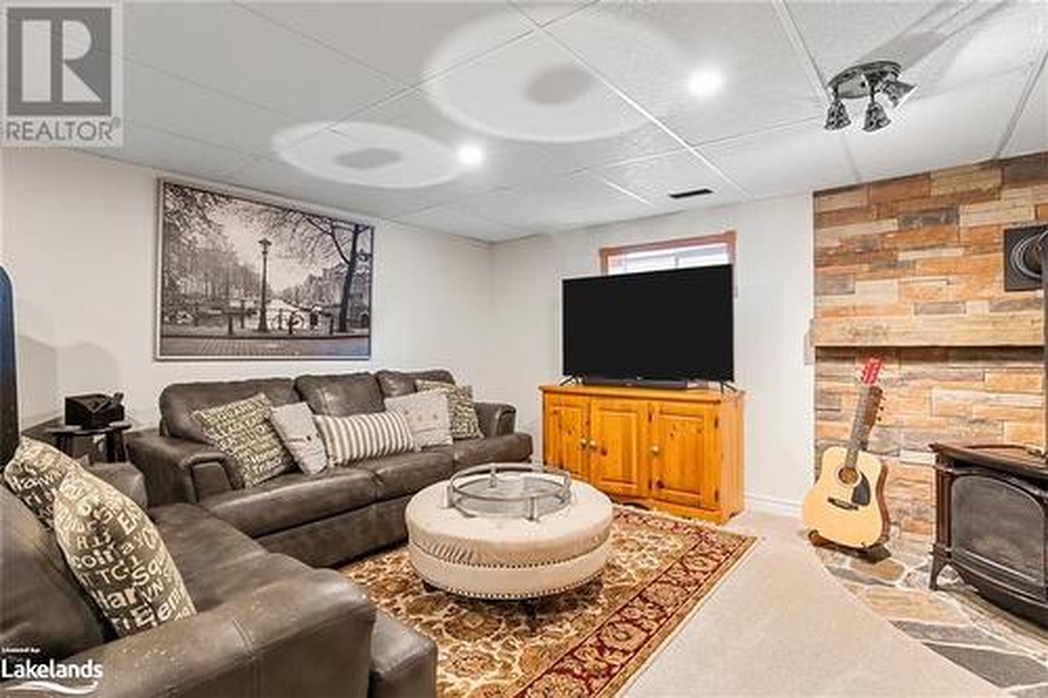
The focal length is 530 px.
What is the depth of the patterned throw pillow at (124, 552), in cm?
108.3
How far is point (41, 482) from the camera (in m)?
1.320
